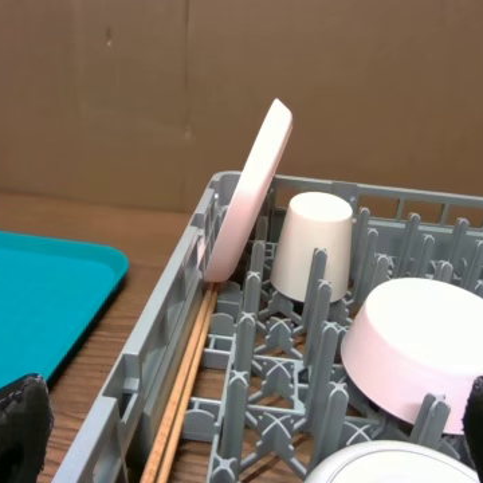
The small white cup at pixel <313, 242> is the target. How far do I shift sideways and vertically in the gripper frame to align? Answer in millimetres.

right by 47 millimeters; down by 87 millimeters

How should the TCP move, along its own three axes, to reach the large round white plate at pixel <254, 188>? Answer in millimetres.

left by 3 millimeters; down by 30 millimeters; forward by 243 millimeters

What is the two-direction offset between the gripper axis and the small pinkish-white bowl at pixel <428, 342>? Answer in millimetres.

right by 104 millimeters; down by 95 millimeters

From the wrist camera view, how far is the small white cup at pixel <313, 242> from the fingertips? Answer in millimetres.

287 millimeters

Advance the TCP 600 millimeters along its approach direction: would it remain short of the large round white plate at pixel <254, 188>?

nope

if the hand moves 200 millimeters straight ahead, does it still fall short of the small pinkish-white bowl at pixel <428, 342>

nope

